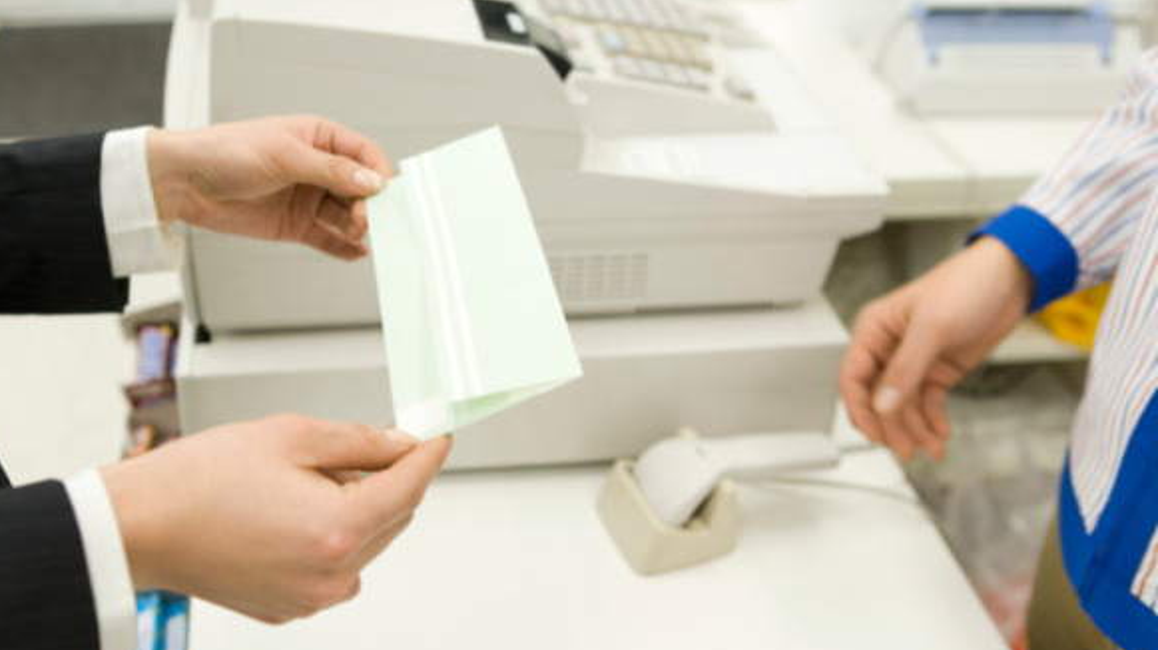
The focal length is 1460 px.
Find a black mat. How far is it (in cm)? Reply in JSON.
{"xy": [64, 82], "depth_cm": 262.2}
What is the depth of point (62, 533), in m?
0.666
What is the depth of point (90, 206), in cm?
90.4
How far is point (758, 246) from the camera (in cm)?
106.9
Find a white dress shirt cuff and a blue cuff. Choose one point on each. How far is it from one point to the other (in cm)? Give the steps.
White dress shirt cuff: pixel (106, 569), depth ≈ 67.3 cm
Blue cuff: pixel (1035, 252), depth ≈ 99.7 cm
Gap in the image plane ≈ 58.2 cm
Depth gap = 99.7 − 67.3 = 32.4 cm
Distance = √(gap in the image plane² + depth gap²) = √(58.2² + 32.4²) = 66.6 cm
